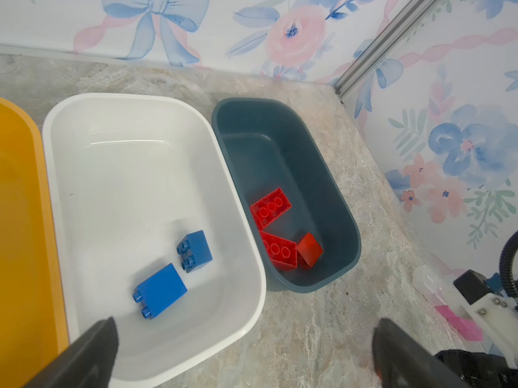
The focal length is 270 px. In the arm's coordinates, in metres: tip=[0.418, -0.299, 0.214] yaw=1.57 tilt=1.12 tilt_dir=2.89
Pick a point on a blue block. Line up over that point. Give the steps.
Blue block: at (161, 289)
Where the gripper would land: (148, 359)
Error right in the image ≈ 0.005 m
Error up in the image ≈ 0.055 m
Image right, in the arm's axes = (cos(yaw), sin(yaw)) = (cos(1.57), sin(1.57)) = (0.001, 1.000)
Image up, in the arm's axes = (-sin(yaw), cos(yaw)) = (-1.000, 0.001)
Move = error right × image right + error up × image up = 0.005 × (0.001, 1.000) + 0.055 × (-1.000, 0.001) = (-0.055, 0.005) m
Target = tip + move = (0.418, -0.299) + (-0.055, 0.005) = (0.363, -0.294) m
Distance to move = √((-0.055)² + 0.005²) = 0.055 m
Lined up already (within 0.02 m)? 0.055 ≥ 0.02, so no
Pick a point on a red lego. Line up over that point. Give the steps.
Red lego: at (267, 209)
Where the gripper would land: (148, 359)
Error right in the image ≈ 0.126 m
Error up in the image ≈ 0.160 m
Image right, in the arm's axes = (cos(yaw), sin(yaw)) = (cos(1.57), sin(1.57)) = (0.001, 1.000)
Image up, in the arm's axes = (-sin(yaw), cos(yaw)) = (-1.000, 0.001)
Move = error right × image right + error up × image up = 0.126 × (0.001, 1.000) + 0.160 × (-1.000, 0.001) = (-0.160, 0.126) m
Target = tip + move = (0.418, -0.299) + (-0.160, 0.126) = (0.258, -0.173) m
Distance to move = √((-0.160)² + 0.126²) = 0.204 m
Lined up already (within 0.02 m)? 0.204 ≥ 0.02, so no
